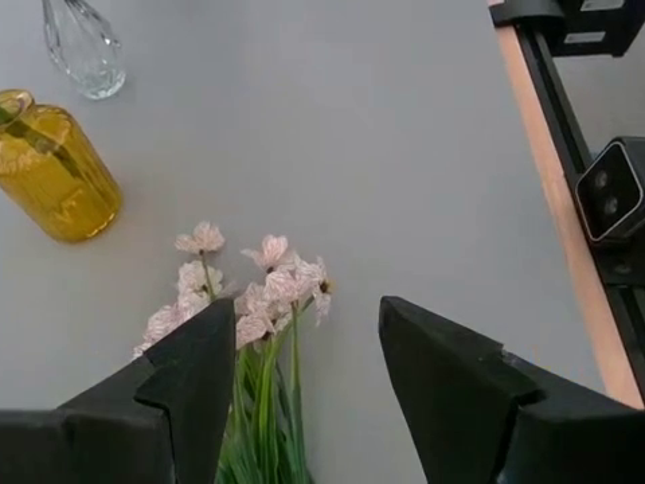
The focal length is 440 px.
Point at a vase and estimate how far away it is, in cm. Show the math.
Position in the image: (40, 160)
Endpoints: (7, 122), (107, 223)
Size in pixels = sqrt((107 - 7)^2 + (223 - 122)^2) = 142 px
Actual size ≈ 8.8 cm
Distance = focal length * actual size / size in pixels = 440 * 8.8 / 142 = 27.3 cm
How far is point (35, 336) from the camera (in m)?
0.27
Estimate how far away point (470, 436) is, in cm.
6.7
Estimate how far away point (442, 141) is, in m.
0.31
